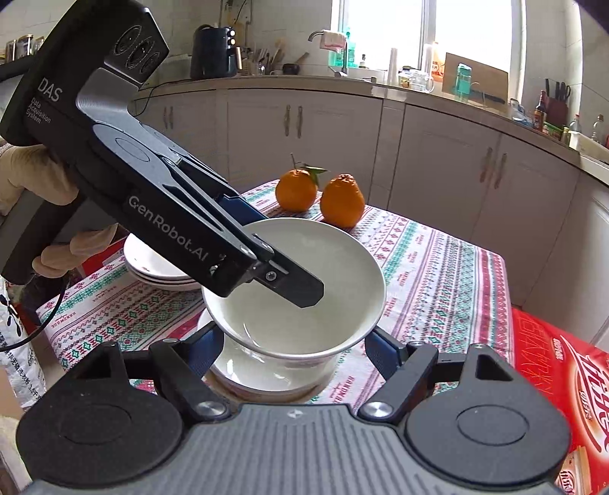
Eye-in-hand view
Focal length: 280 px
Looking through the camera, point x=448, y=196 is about 0.98 m away.
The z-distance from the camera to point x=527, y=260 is 0.90 m.
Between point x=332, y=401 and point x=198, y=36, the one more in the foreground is point x=332, y=401.
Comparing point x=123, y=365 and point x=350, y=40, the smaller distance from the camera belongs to point x=123, y=365.
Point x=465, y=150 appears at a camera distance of 0.86 m.
